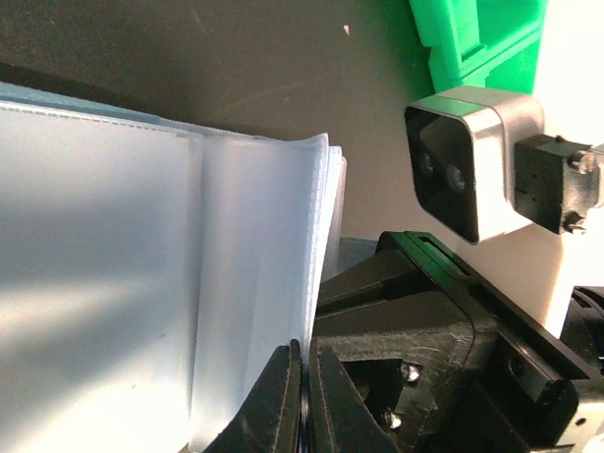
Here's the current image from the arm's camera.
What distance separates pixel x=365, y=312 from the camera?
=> Pixel x=365, y=312 sits about 12.5 cm away.
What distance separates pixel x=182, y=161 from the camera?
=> Pixel x=182, y=161 sits about 11.0 cm away.
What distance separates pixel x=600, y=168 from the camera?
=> Pixel x=600, y=168 sits about 9.5 cm away.
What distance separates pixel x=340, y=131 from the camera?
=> Pixel x=340, y=131 sits about 20.1 cm away.
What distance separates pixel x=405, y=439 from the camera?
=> Pixel x=405, y=439 sits about 12.6 cm away.
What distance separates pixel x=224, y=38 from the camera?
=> Pixel x=224, y=38 sits about 12.3 cm away.
